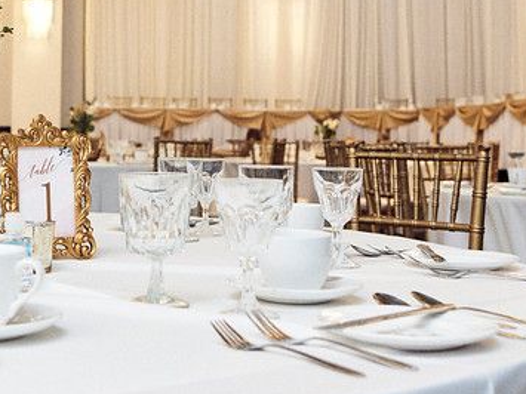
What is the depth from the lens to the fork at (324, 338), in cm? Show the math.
Opposite edges: (248, 314), (413, 370)
Real span across the view ≈ 18.9 cm
Span in pixels = √((413 - 248)² + (370 - 314)²) = 174 px
Focal length ≈ 1070 px
Depth = focal length × real span / span in pixels = 1070 × 18.9 / 174 = 116.2 cm
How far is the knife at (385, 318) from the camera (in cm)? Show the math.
Opposite edges: (315, 329), (455, 305)
Real span across the view ≈ 16.3 cm
Span in pixels = √((455 - 315)² + (329 - 305)²) = 142 px
Depth = focal length × real span / span in pixels = 1070 × 16.3 / 142 = 122.8 cm
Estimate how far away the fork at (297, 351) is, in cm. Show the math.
Opposite edges: (211, 329), (363, 373)
Real span across the view ≈ 16.9 cm
Span in pixels = √((363 - 211)² + (373 - 329)²) = 158 px
Depth = focal length × real span / span in pixels = 1070 × 16.9 / 158 = 114.4 cm
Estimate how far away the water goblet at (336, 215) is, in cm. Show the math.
Opposite edges: (339, 166), (338, 268)
Real span across the view ≈ 16.6 cm
Span in pixels = √((339 - 338)² + (268 - 166)²) = 102 px
Depth = focal length × real span / span in pixels = 1070 × 16.6 / 102 = 174.1 cm
